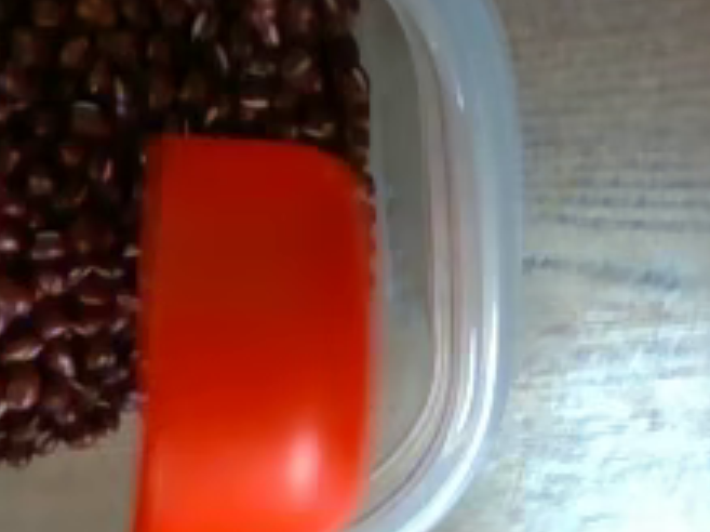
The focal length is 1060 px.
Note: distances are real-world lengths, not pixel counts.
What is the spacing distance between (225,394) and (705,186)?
138 mm

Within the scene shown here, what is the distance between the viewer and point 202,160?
13.4 centimetres

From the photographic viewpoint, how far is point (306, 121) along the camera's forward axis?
0.17 meters

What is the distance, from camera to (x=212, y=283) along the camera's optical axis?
12.3cm

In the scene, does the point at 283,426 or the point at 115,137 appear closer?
the point at 283,426

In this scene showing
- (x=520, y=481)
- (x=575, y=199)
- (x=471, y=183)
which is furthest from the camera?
(x=520, y=481)

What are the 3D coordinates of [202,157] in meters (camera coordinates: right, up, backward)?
(-0.020, 0.014, -0.135)

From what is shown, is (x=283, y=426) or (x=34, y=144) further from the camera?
(x=34, y=144)

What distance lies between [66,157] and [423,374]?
0.06m

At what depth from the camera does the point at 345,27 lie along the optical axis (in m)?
0.17

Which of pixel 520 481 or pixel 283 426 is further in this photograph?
pixel 520 481

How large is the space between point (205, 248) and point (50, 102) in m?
0.05

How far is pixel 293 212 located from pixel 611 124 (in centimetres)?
10.6

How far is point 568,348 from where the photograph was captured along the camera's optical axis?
24.1cm

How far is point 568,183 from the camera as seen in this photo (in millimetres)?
223

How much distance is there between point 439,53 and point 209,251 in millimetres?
37

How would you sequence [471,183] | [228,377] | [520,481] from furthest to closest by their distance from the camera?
1. [520,481]
2. [471,183]
3. [228,377]

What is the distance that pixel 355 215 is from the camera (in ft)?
0.45

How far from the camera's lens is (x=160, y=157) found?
136mm

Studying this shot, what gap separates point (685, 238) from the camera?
232 mm

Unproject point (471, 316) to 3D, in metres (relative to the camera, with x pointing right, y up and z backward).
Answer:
(0.015, -0.007, -0.152)

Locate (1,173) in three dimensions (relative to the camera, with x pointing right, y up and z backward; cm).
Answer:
(-5.4, 1.4, -15.6)

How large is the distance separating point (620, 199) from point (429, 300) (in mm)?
76
